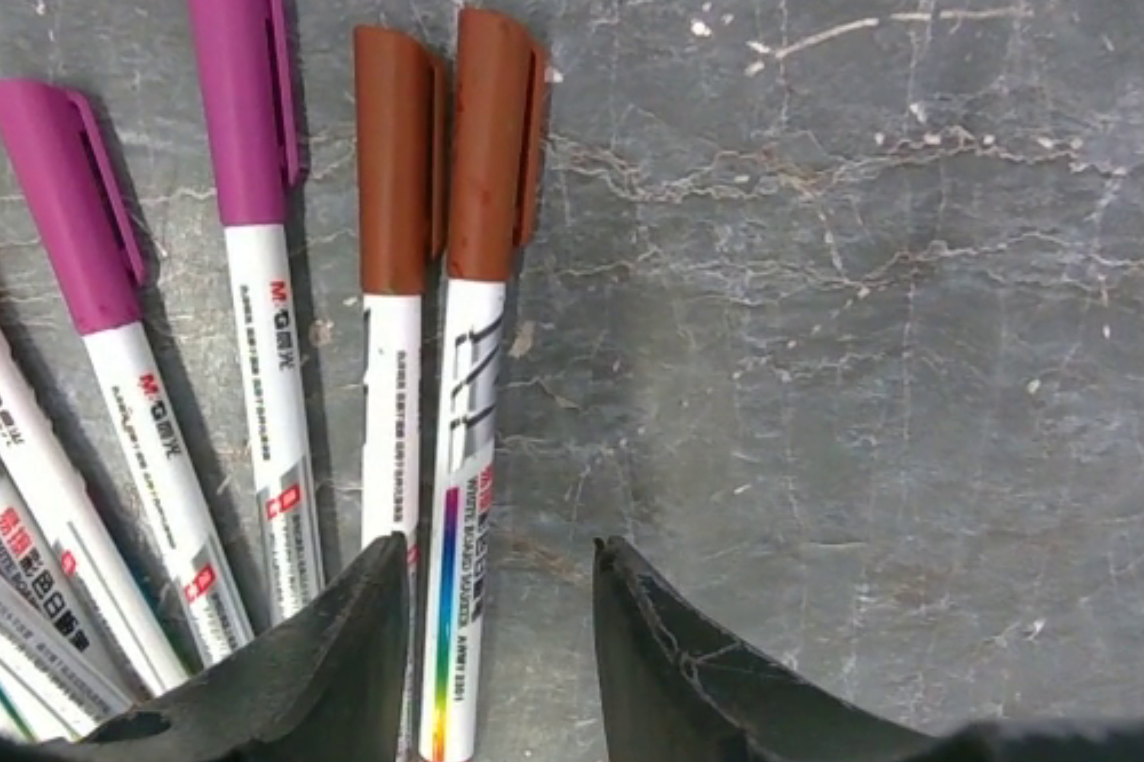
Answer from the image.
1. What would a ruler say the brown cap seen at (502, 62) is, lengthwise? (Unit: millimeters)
40 millimeters
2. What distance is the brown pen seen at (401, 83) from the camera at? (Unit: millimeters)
140 millimeters
